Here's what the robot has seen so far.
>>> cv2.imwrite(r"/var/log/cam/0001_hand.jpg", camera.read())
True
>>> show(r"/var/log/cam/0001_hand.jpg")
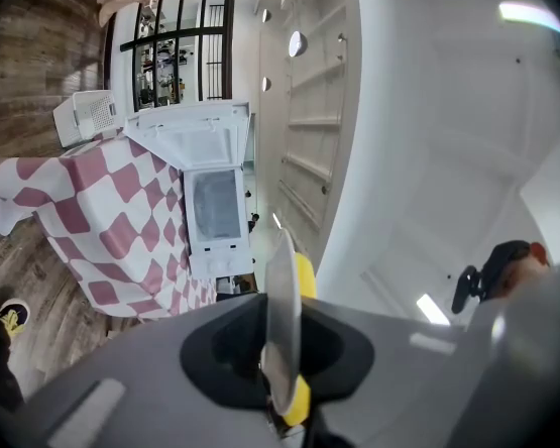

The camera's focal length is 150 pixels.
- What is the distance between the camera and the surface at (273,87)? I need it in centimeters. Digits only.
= 404
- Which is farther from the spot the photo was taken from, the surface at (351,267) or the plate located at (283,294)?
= surface at (351,267)
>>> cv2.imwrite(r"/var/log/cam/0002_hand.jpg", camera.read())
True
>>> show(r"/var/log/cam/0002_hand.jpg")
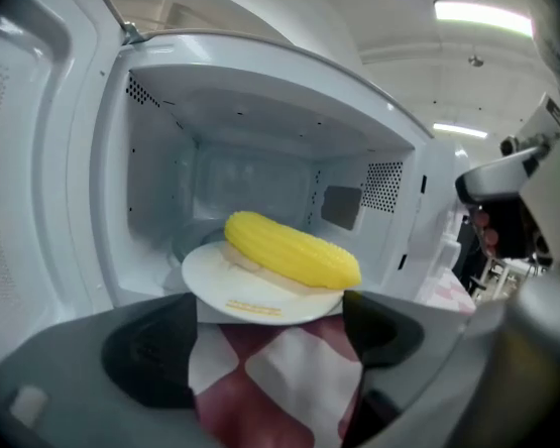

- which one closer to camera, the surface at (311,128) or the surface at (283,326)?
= surface at (283,326)
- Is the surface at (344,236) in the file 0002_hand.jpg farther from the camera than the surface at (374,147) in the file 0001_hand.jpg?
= No
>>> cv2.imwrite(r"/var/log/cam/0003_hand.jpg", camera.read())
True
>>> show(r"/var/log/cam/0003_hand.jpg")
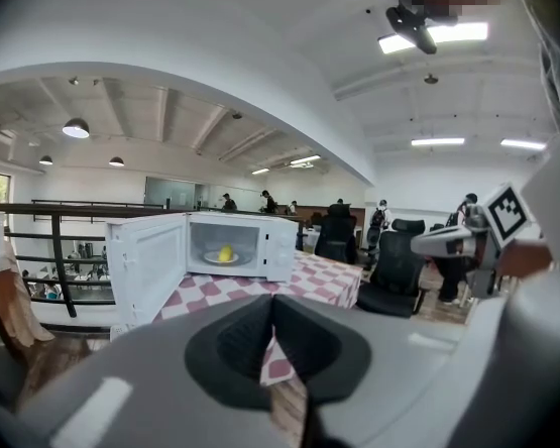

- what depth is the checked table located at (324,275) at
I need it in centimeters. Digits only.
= 72
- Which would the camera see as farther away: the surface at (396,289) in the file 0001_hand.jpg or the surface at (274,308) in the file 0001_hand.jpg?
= surface at (396,289) in the file 0001_hand.jpg
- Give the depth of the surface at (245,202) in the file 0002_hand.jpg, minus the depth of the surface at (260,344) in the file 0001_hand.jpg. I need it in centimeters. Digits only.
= 26
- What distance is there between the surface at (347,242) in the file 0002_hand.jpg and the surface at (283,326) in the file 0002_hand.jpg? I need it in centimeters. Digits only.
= 17
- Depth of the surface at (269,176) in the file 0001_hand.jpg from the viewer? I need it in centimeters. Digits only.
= 594
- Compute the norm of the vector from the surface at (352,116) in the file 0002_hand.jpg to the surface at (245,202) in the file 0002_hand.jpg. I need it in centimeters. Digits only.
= 29
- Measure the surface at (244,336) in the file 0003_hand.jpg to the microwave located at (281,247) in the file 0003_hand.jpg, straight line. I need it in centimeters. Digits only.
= 51
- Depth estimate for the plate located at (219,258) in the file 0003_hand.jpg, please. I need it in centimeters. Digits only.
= 58
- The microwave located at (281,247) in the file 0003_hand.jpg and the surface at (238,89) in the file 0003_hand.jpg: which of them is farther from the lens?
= surface at (238,89) in the file 0003_hand.jpg
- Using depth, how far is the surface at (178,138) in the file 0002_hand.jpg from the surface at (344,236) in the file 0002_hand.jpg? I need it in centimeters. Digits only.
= 31
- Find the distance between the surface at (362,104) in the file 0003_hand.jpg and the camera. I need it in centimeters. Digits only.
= 256
